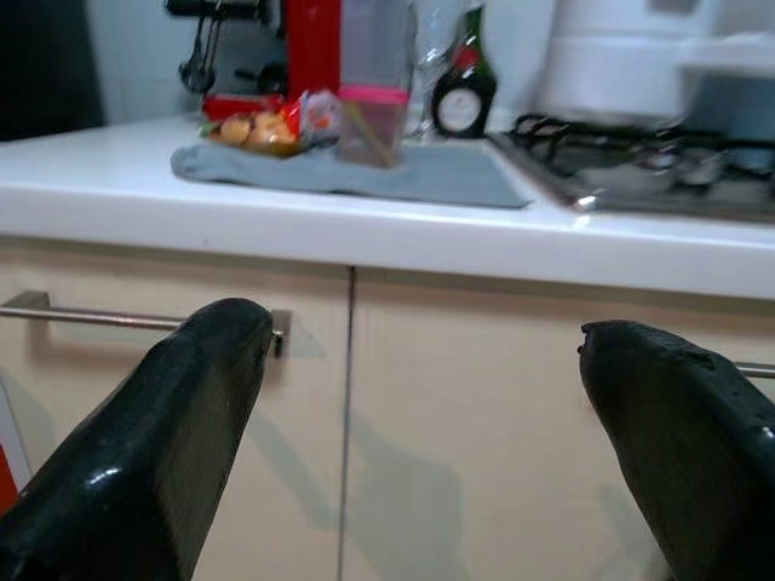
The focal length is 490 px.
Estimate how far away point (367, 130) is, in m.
0.422
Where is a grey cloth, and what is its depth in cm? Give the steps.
Location: (434, 174)
Opposite edges: (174, 154), (505, 179)
Size in the image = √((505 − 174)² + (179 − 154)²) = 332 px
Real size ≈ 26.8 cm
Depth = focal length × real size ÷ size in the image = 490 × 26.8 ÷ 332 = 39.6 cm
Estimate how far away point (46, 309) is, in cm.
34.4
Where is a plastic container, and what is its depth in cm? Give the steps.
Location: (372, 109)
Opposite edges: (341, 121), (402, 130)
Size in the image = √((402 − 341)² + (130 − 121)²) = 62 px
Real size ≈ 5.4 cm
Depth = focal length × real size ÷ size in the image = 490 × 5.4 ÷ 62 = 42.7 cm
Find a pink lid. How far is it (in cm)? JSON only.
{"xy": [348, 93], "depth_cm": 41.6}
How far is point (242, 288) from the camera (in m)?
0.346
